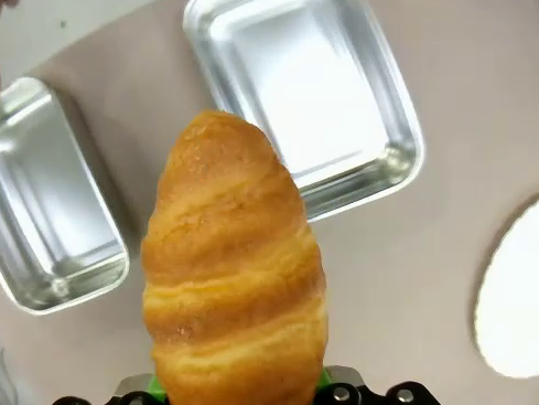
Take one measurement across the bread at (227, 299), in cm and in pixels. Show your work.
Real size ~ 5.0 cm
Edge pixels: (143, 303), (325, 296)
Size in pixels = sqrt((325 - 143)**2 + (303 - 296)**2) = 182 px
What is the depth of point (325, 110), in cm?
30.8
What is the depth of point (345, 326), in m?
0.366
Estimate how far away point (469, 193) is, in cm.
31.4
